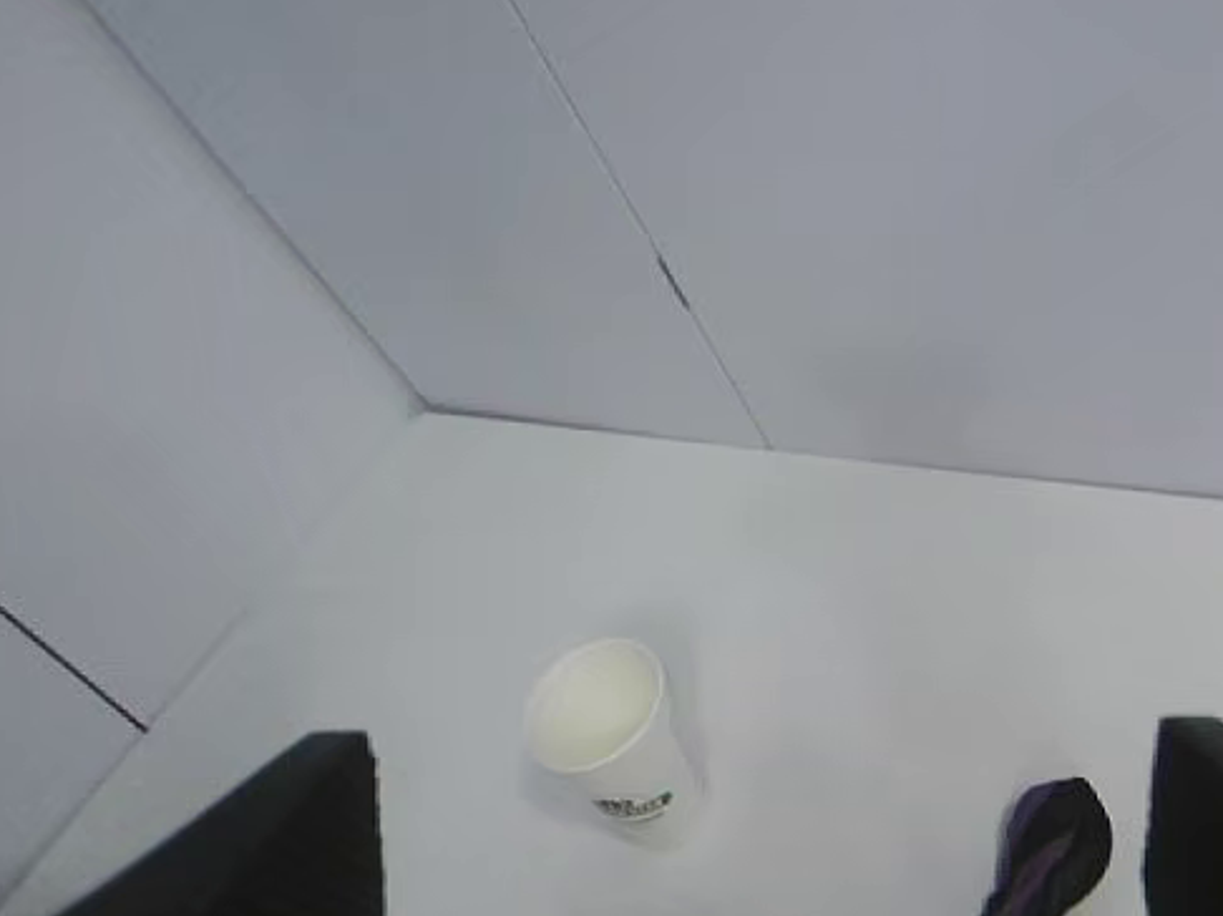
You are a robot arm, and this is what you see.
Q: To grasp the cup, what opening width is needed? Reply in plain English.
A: Around 6.9 cm across.
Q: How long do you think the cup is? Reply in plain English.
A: Somewhere around 11.6 cm.
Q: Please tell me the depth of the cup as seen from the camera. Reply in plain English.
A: It's about 71.8 cm away.
